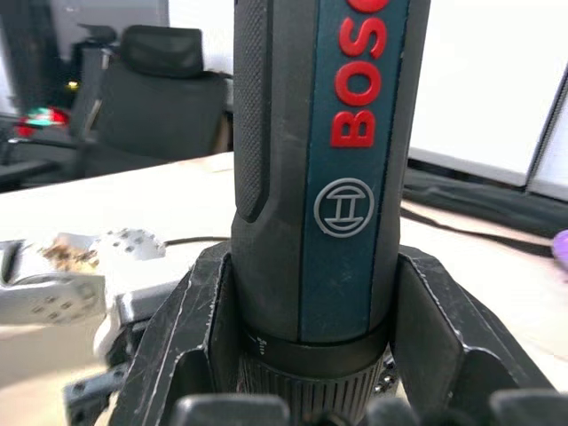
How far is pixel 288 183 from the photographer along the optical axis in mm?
62

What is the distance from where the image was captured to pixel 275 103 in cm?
6.0

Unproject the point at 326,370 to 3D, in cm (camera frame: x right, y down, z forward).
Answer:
(0.9, 3.4, 7.4)

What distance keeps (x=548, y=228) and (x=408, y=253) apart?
1.803ft

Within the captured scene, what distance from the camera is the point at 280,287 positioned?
68 millimetres

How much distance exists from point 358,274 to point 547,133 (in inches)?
32.99

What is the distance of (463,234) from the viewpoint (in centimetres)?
50.4

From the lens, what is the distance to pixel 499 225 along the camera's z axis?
53.4cm

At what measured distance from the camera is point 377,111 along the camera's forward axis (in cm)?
6.1

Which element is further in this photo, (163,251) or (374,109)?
(163,251)

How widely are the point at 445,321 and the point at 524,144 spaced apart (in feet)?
2.733

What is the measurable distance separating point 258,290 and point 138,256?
0.204 meters

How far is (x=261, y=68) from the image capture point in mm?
60

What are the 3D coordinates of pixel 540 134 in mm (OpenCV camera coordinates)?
(522, -152, 707)

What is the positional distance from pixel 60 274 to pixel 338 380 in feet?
0.732

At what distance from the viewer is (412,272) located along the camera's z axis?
73 mm

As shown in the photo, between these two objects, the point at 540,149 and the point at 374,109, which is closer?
the point at 374,109

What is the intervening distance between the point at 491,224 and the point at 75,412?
56.4 centimetres

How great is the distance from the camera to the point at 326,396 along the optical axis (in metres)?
0.077

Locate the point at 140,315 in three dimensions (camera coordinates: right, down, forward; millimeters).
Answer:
(-65, 49, 162)

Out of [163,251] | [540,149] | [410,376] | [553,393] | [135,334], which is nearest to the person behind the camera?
[553,393]

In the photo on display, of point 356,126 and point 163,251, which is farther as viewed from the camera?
point 163,251

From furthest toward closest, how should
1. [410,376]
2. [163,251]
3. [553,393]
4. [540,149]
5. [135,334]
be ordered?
[540,149]
[163,251]
[135,334]
[410,376]
[553,393]
